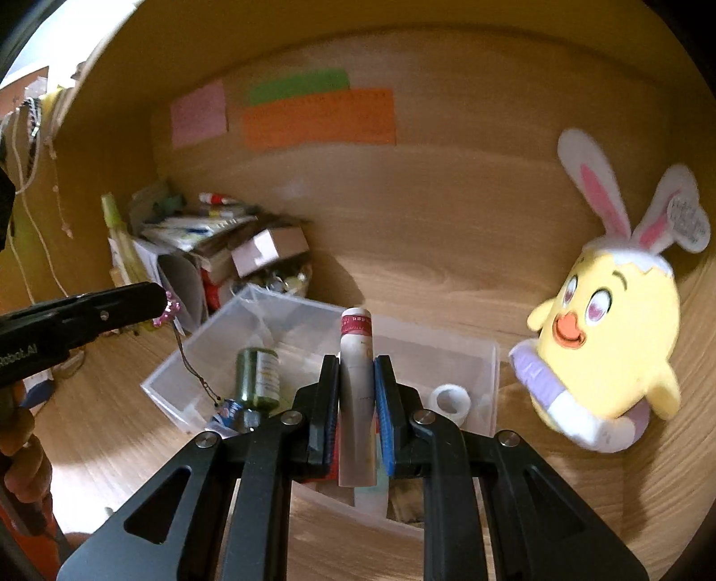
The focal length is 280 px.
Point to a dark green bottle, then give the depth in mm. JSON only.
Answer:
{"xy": [258, 376], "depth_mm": 223}

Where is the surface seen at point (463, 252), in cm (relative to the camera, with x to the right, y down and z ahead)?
(12.3, -5.0, 28.9)

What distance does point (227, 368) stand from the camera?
10.31 inches

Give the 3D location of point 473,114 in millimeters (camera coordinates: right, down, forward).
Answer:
(115, -175, 203)

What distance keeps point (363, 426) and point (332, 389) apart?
0.02 meters

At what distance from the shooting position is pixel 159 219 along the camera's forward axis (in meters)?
0.36

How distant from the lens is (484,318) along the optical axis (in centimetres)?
31.9

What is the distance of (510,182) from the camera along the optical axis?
22.5cm

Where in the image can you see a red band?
[356,324]

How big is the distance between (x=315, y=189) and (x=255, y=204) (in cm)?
10.3

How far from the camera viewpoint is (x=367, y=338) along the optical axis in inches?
5.00

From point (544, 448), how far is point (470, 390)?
0.10 m

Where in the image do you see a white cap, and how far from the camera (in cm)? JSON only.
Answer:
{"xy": [450, 400], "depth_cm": 22.3}

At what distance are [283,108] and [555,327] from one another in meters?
0.37

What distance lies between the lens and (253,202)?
1.190ft

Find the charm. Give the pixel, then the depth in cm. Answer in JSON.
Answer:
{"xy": [167, 309], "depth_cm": 12.8}

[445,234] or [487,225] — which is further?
[445,234]

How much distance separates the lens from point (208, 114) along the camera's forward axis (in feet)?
1.00

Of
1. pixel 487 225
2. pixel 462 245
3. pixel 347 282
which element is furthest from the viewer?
pixel 347 282

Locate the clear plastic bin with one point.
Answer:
[188,353]

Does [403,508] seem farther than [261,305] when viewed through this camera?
No

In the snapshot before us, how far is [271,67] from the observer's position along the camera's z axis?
0.24 m
